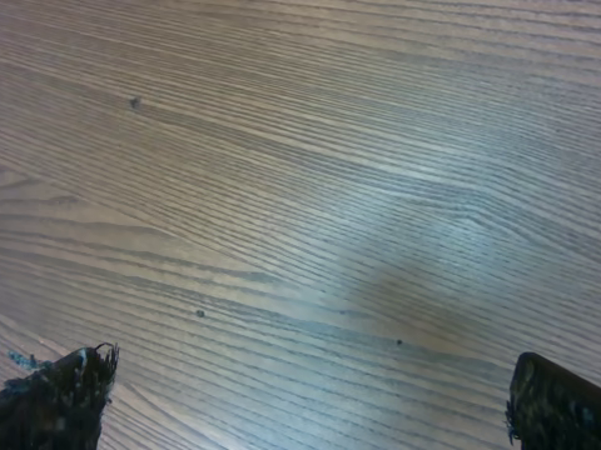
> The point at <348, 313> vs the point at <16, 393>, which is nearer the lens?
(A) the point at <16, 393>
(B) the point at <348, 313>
A
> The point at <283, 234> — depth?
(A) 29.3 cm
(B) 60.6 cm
A
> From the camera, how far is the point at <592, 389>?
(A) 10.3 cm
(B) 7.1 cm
B
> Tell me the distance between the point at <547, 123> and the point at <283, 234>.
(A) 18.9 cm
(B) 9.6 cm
A
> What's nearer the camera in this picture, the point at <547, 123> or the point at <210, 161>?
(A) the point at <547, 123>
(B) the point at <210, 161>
A
